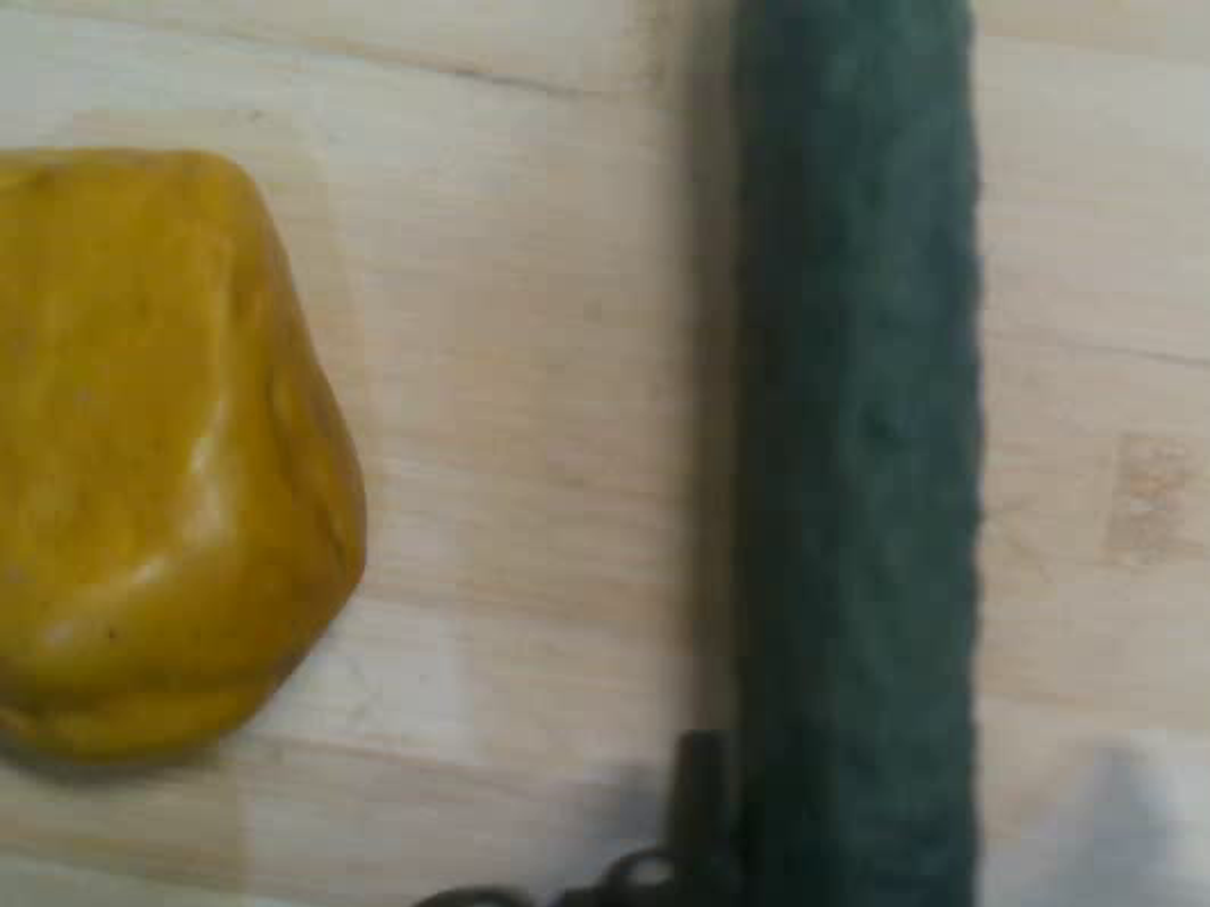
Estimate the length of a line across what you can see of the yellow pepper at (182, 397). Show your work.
Actual span: about 8.7 cm
Edge pixels: (182, 151), (182, 757)
Apparent span = 757 - 151 = 606 px
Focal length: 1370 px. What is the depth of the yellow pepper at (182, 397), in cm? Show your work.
Depth = focal length * actual span / apparent span = 1370 * 8.7 / 606 = 19.7 cm
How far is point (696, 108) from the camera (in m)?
0.245
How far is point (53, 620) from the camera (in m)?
0.172
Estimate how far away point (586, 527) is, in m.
0.227
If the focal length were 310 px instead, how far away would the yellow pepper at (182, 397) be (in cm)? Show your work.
Depth = focal length * actual span / apparent span = 310 * 8.7 / 606 = 4.5 cm
